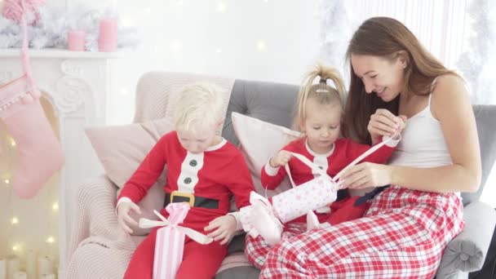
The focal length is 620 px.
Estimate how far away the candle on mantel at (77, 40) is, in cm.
251.6
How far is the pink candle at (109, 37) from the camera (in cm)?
256.6
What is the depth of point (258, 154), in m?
2.137
